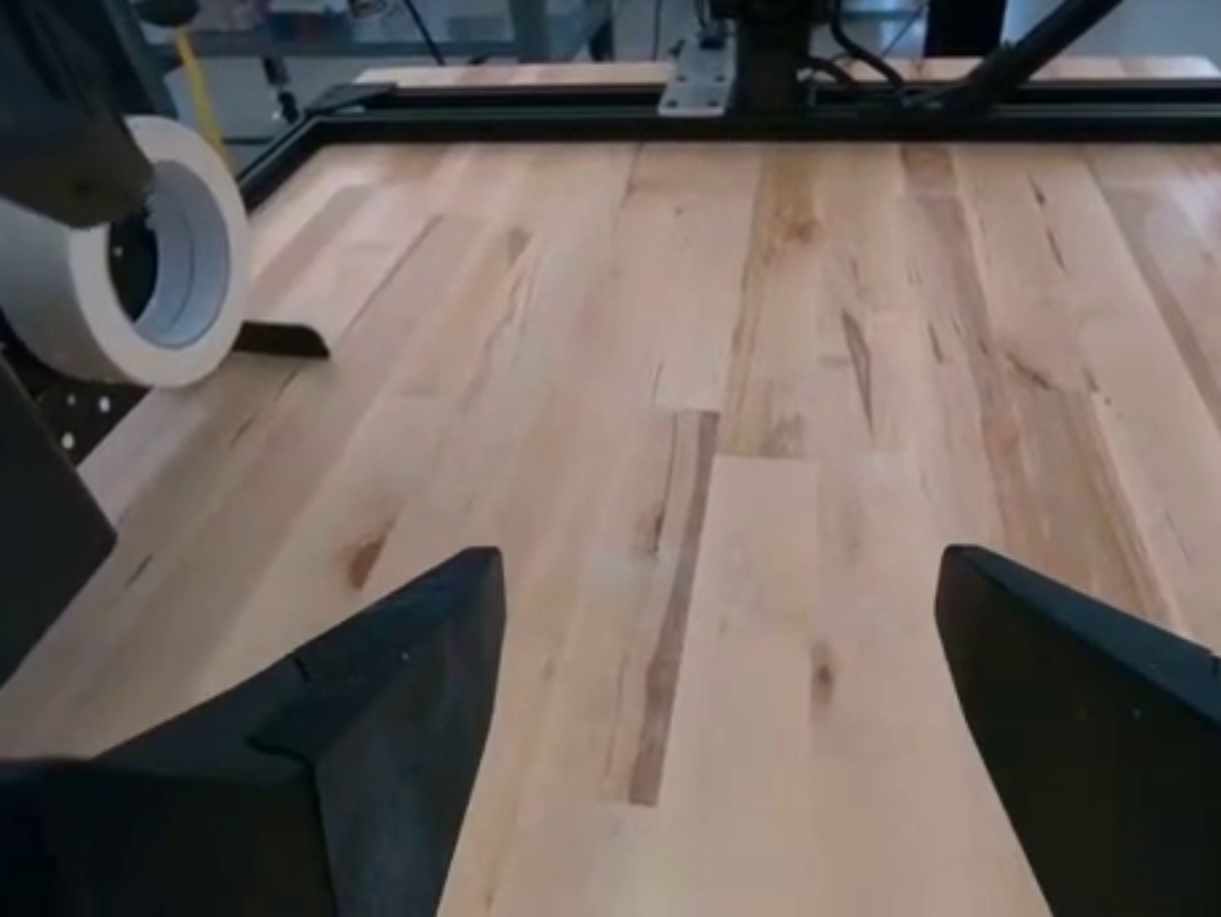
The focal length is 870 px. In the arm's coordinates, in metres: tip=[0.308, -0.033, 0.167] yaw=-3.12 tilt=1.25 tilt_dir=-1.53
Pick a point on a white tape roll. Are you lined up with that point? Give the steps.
White tape roll: at (161, 347)
Going straight down, the gripper lands: below the picture
Gap right in the picture ~ -0.230 m
Gap up in the picture ~ 0.244 m
Picture right, in the arm's axes = (cos(yaw), sin(yaw)) = (cos(-3.12), sin(-3.12)) = (-1.000, -0.022)
Picture up, in the arm's axes = (-sin(yaw), cos(yaw)) = (0.022, -1.000)
Move = gap right * picture right + gap up * picture up = -0.230 * (-1.000, -0.022) + 0.244 * (0.022, -1.000) = (0.235, -0.239) m
New position = tip + move = (0.308, -0.033) + (0.235, -0.239) = (0.543, -0.272) m
Length of the move = sqrt(0.235**2 + (-0.239)**2) = 0.335 m
Lined up (within 0.02 m)? 0.335 >= 0.02, so no
